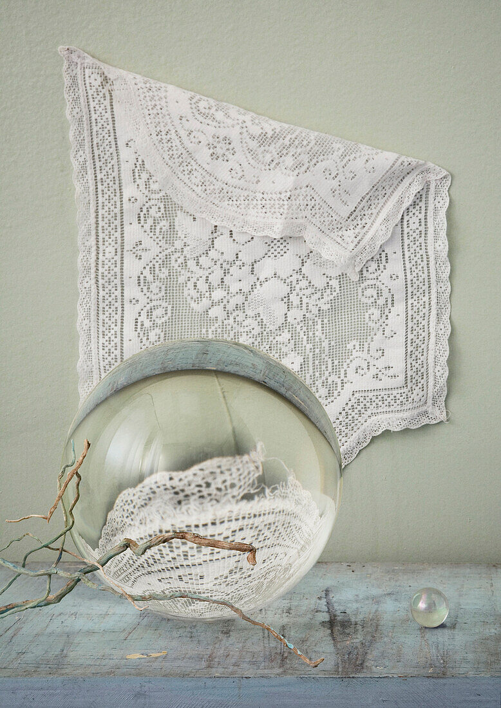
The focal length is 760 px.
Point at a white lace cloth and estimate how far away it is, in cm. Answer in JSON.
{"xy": [259, 246], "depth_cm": 70.4}
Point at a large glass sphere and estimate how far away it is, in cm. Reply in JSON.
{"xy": [205, 474], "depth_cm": 43.3}
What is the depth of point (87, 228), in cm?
70.5
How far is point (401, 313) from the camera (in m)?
0.703
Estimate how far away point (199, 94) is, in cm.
69.7
